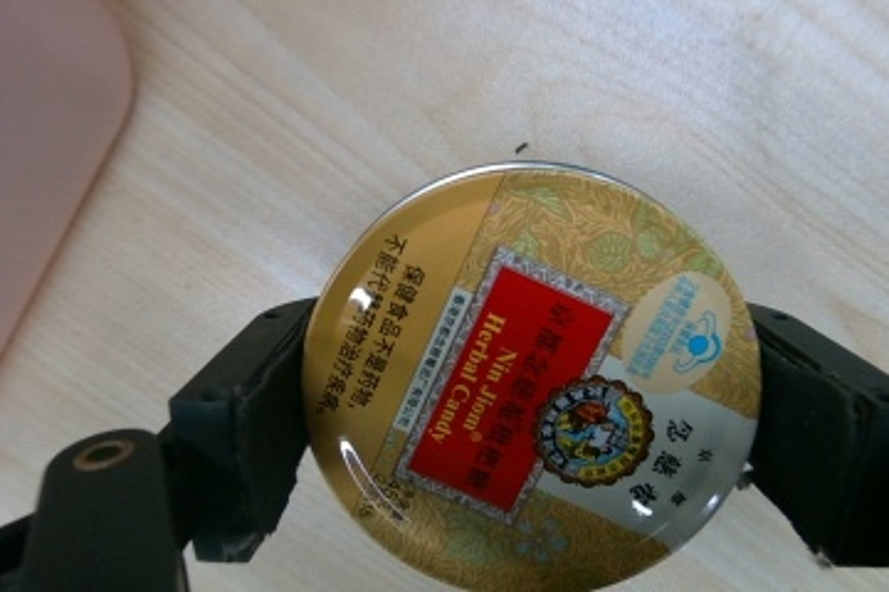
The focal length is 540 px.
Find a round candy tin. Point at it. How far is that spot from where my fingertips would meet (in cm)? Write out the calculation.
Where the fingertips would meet: pixel (510, 326), depth ≈ 11.2 cm
Round candy tin: pixel (532, 368), depth ≈ 6.9 cm
Ahead = object depth - fingertip depth = 6.9 - 11.2 = -4.3 cm
Right of the fingertips ≈ -0.1 cm
Down from the fingertips ≈ 0.3 cm
Total distance = √(ahead² + right² + down²) = √((-4.3)² + (-0.1)² + 0.3²) = 4.3 cm
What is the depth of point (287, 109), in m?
0.118
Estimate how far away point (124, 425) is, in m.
0.135
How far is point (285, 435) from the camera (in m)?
0.074
